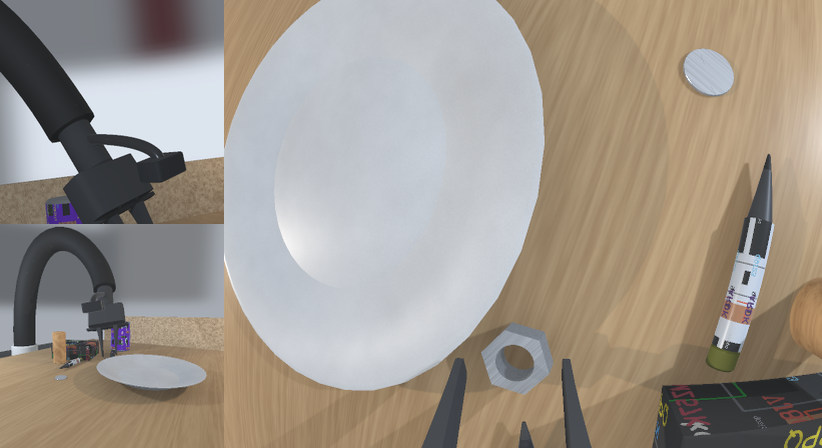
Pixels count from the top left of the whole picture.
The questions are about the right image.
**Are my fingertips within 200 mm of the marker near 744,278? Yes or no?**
yes

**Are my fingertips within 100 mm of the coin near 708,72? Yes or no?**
no

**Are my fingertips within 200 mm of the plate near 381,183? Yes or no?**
yes

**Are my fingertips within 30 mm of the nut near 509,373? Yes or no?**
yes

